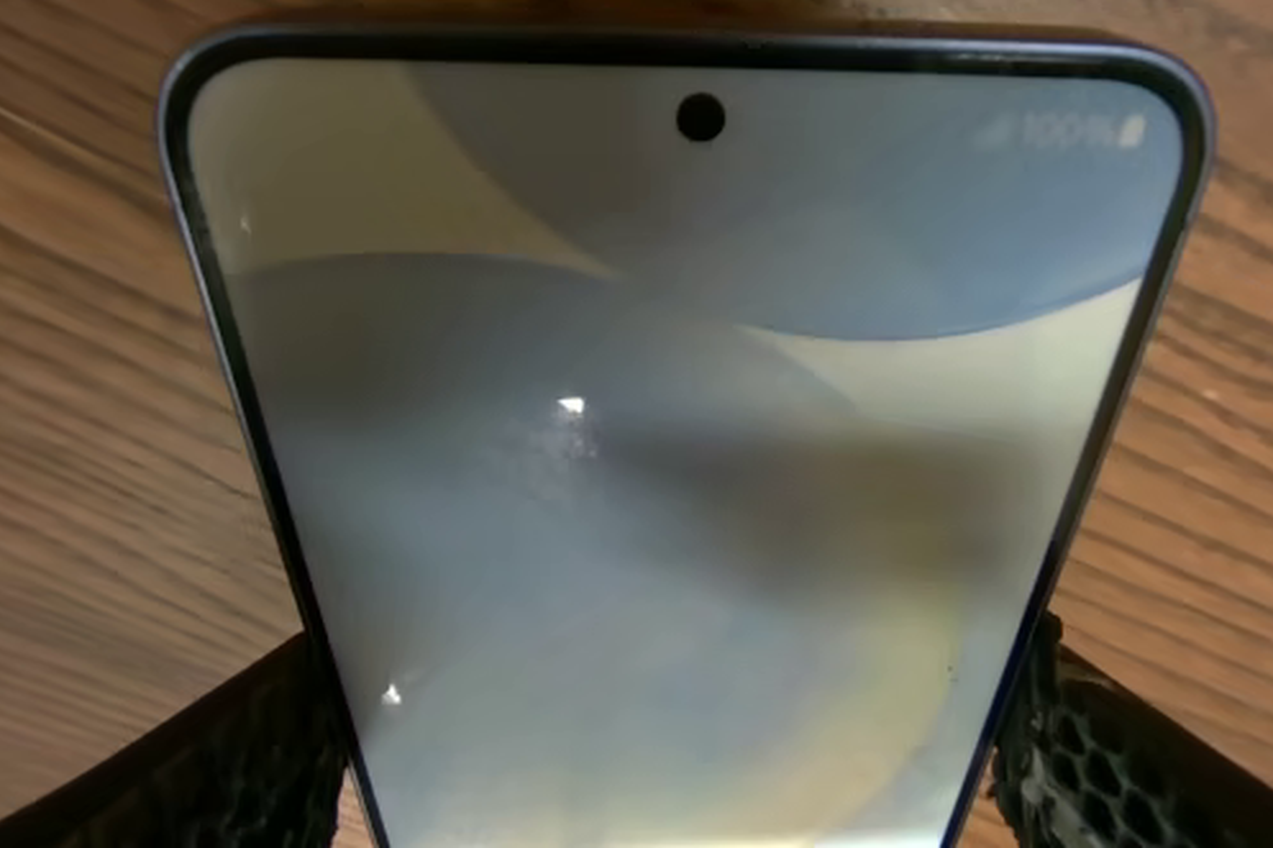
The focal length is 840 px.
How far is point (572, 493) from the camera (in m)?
0.073
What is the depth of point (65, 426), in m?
0.119
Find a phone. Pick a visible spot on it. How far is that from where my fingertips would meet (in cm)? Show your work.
Where the fingertips would meet: pixel (685, 683), depth: about 9.5 cm
Phone: pixel (682, 301), depth: about 6.5 cm
Forward = object depth - fingertip depth = 6.5 - 9.5 = -3.0 cm
Right of the fingertips: about 0.0 cm
Down from the fingertips: about -4.1 cm
Straight-line distance = sqrt(forward^2 + right^2 + down^2) = sqrt((-3.0)^2 + 0.0^2 + (-4.1)^2) = 5.1 cm
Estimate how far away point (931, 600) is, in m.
0.081
